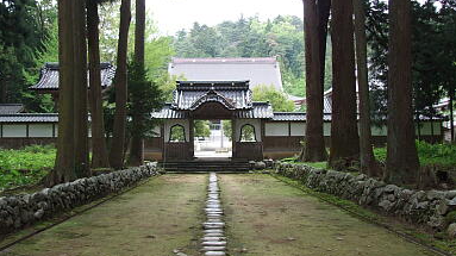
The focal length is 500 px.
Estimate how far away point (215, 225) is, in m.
7.426
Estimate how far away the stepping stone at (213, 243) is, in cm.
596.7
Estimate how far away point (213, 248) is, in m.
5.676
